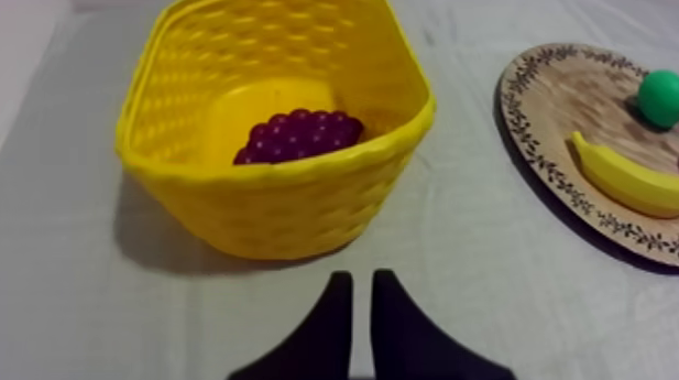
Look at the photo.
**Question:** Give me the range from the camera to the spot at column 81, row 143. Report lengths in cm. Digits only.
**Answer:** 37.9

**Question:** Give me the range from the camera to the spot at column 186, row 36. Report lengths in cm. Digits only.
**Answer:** 34.4

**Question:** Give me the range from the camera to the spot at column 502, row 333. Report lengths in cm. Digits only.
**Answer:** 26.6

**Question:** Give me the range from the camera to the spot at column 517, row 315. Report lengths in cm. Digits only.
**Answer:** 27.4

